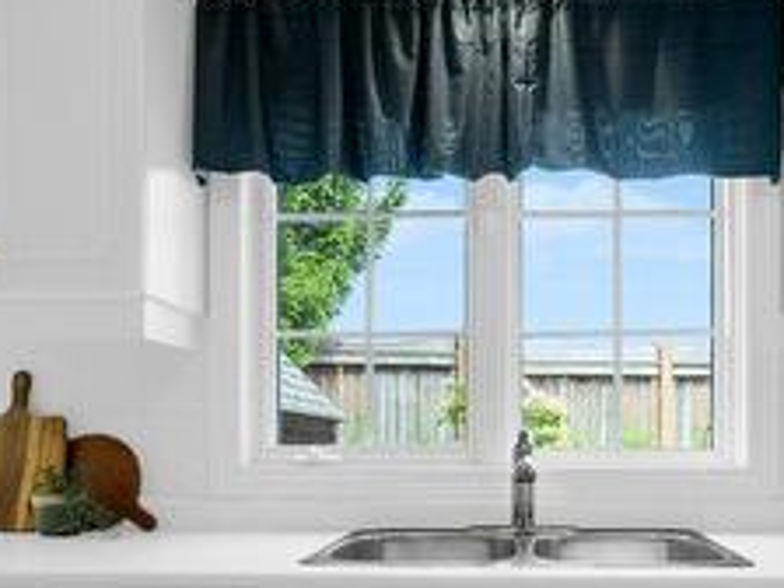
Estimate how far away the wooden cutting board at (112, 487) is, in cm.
248.6
